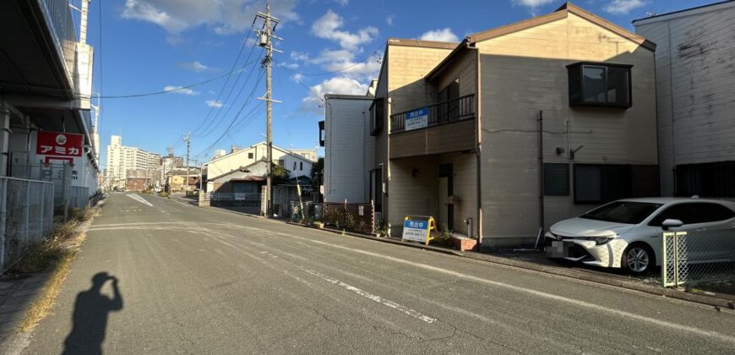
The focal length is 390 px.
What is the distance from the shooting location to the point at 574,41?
12031 millimetres

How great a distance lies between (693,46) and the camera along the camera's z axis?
11375mm

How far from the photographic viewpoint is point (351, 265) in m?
8.58

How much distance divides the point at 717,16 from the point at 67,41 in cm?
1845

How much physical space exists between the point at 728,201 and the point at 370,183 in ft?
47.1

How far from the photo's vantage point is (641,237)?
777 centimetres

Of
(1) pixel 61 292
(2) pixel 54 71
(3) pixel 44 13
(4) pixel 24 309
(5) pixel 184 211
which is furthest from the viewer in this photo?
(5) pixel 184 211

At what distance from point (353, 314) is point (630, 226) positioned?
6177 millimetres

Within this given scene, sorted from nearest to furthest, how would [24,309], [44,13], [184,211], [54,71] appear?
[24,309]
[44,13]
[54,71]
[184,211]

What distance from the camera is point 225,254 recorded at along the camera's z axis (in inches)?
395

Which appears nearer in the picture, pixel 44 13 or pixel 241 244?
pixel 44 13

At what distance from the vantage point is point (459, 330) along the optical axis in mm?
4570

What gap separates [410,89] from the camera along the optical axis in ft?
52.3

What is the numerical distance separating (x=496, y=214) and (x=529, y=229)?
1079 mm

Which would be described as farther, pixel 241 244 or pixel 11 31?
pixel 241 244

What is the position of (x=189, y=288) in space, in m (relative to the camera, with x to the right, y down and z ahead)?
(-2.97, 1.86, 6.57)

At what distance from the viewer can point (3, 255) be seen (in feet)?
23.4

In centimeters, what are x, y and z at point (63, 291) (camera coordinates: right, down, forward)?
(-499, 187, 646)

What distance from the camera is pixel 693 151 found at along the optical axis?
11195 millimetres

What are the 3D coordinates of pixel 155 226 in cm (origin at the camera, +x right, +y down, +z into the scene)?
(-955, 223, 1775)

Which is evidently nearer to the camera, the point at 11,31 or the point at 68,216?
the point at 11,31

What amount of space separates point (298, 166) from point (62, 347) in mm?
52263

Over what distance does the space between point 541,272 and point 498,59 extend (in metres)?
6.54
